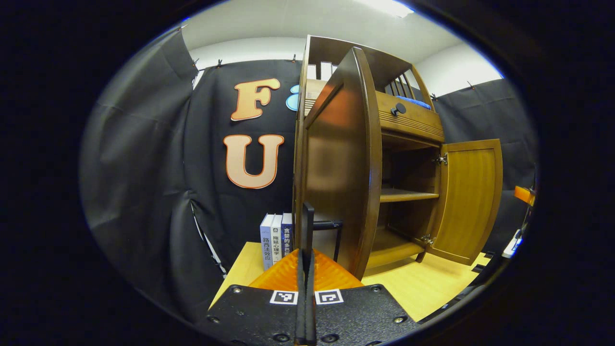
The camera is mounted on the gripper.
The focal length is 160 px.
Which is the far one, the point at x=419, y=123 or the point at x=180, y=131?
The point at x=180, y=131 lies farther out.
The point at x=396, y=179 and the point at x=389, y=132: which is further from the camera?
Farther: the point at x=396, y=179
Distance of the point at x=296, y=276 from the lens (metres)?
The depth is 0.081 m.
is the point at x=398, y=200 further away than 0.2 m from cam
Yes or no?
Yes.
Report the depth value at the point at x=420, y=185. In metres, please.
Estimated at 0.555 m.
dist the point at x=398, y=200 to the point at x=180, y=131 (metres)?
Around 1.017 m, point to point.
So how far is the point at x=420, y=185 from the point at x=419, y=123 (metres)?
Approximately 0.325 m.
